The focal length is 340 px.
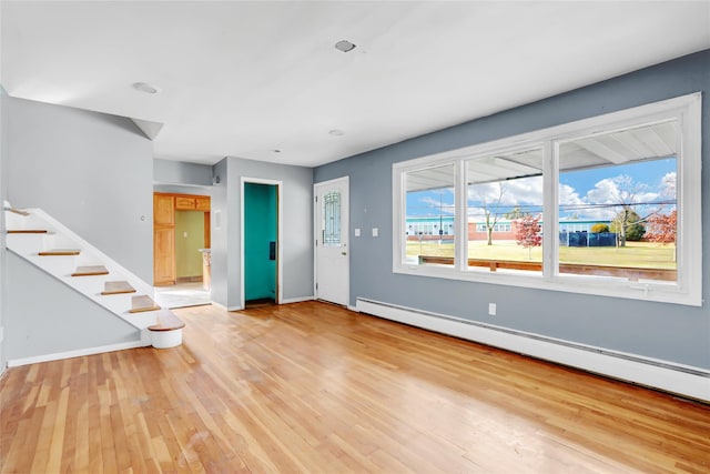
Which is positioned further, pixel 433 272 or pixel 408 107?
pixel 433 272

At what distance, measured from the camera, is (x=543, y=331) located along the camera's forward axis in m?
3.26

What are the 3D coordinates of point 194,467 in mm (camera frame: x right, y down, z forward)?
(-825, 1188, 1771)

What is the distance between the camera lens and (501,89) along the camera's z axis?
9.93 feet

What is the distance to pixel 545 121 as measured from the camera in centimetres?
326

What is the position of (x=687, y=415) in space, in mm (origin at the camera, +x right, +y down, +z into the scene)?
(2168, 1165, 2244)

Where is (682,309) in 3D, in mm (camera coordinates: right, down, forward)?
(2400, 528, 2518)

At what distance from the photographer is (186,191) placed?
7.89 meters

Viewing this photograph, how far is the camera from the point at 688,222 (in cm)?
248

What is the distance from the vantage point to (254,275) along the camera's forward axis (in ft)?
21.3

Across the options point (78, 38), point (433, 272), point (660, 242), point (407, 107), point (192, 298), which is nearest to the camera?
point (78, 38)

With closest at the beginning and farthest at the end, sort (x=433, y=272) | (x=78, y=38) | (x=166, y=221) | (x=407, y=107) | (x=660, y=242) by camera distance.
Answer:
(x=78, y=38) → (x=660, y=242) → (x=407, y=107) → (x=433, y=272) → (x=166, y=221)

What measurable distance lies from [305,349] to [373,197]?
2503 mm

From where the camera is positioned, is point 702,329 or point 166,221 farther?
point 166,221

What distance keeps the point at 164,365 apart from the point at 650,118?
4610 mm

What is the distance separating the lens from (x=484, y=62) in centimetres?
256

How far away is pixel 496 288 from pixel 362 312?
7.41ft

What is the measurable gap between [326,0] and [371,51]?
23.0 inches

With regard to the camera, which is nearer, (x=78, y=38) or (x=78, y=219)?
(x=78, y=38)

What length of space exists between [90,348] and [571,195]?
4946 millimetres

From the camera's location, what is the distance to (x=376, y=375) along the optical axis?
295 centimetres

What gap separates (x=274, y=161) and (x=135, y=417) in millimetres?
4382

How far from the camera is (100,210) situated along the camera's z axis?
3.77 metres
